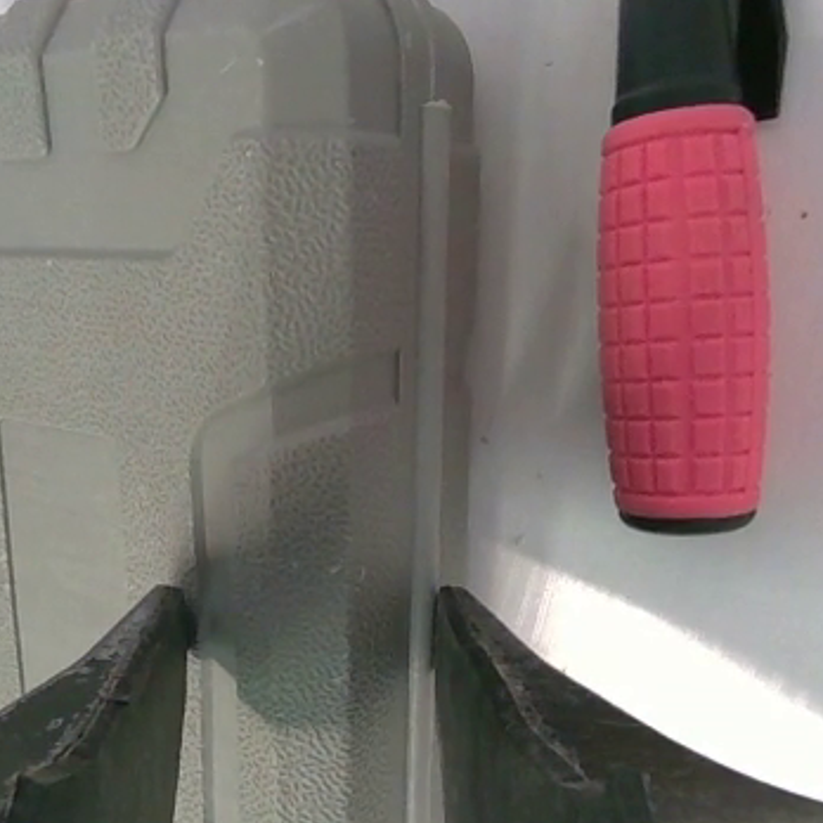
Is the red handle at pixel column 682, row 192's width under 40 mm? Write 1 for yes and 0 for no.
1

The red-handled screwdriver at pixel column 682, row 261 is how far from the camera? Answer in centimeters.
Roughly 11.9 cm from the viewpoint.

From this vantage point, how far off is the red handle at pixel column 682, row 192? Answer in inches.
Somewhere near 4.6 in.

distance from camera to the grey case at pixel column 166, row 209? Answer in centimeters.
Its depth is about 13.3 cm.

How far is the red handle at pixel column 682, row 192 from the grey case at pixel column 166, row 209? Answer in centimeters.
About 7.0 cm, straight-line.

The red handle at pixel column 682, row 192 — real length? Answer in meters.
It comes to about 0.054 m.

